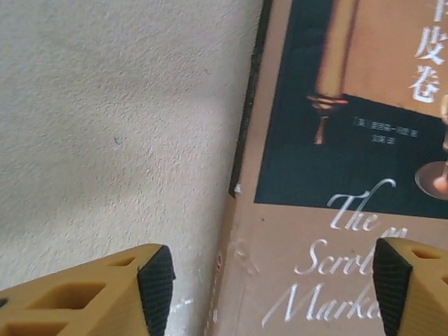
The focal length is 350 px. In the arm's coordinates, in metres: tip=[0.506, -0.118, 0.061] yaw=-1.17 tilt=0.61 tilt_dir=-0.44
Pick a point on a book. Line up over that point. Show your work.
Book: at (386, 95)
Spot straight below the gripper: (234, 226)
Offset right in the picture ≈ 0.062 m
Offset up in the picture ≈ 0.044 m
Picture right, in the arm's axes = (cos(yaw), sin(yaw)) = (cos(-1.17), sin(-1.17)) = (0.390, -0.921)
Picture up, in the arm's axes = (-sin(yaw), cos(yaw)) = (0.921, 0.390)
Move = offset right × picture right + offset up × picture up = 0.062 × (0.390, -0.921) + 0.044 × (0.921, 0.390) = (0.065, -0.040) m
Goal = tip + move = (0.506, -0.118) + (0.065, -0.040) = (0.571, -0.158) m
Length of the move = √(0.065² + (-0.040)²) = 0.076 m
Lined up already (within 0.02 m)? 0.076 ≥ 0.02, so no
